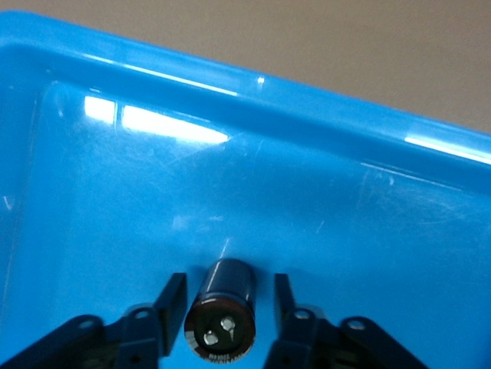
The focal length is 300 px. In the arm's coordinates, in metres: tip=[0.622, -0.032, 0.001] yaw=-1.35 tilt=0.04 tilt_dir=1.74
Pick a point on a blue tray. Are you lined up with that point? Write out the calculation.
Blue tray: at (307, 200)
Going straight down, the gripper lands at: (229, 300)
Gap right in the image ~ 0.043 m
Gap up in the image ~ 0.055 m
Image right, in the arm's axes = (cos(yaw), sin(yaw)) = (cos(-1.35), sin(-1.35)) = (0.219, -0.976)
Image up, in the arm's axes = (-sin(yaw), cos(yaw)) = (0.976, 0.219)
Move = gap right * image right + gap up * image up = 0.043 * (0.219, -0.976) + 0.055 * (0.976, 0.219) = (0.063, -0.030) m
New position = tip + move = (0.622, -0.032) + (0.063, -0.030) = (0.685, -0.062) m
Distance to move = sqrt(0.063**2 + (-0.030)**2) = 0.070 m
Lined up (within 0.02 m)? 0.070 >= 0.02, so no
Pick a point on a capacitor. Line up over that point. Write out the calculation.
Capacitor: at (222, 312)
Going straight down, the gripper lands at: (229, 300)
Gap right in the image ~ 0.001 m
Gap up in the image ~ 0.014 m, after correcting for the viewing angle (in raw pixels, the point is below the landing spot)
Image right, in the arm's axes = (cos(yaw), sin(yaw)) = (cos(-1.35), sin(-1.35)) = (0.219, -0.976)
Image up, in the arm's axes = (-sin(yaw), cos(yaw)) = (0.976, 0.219)
Move = gap right * image right + gap up * image up = 0.001 * (0.219, -0.976) + 0.014 * (0.976, 0.219) = (0.014, 0.002) m
New position = tip + move = (0.622, -0.032) + (0.014, 0.002) = (0.636, -0.030) m
Distance to move = sqrt(0.014**2 + 0.002**2) = 0.014 m
Lined up before the move (within 0.02 m)? 0.014 < 0.02, so yes
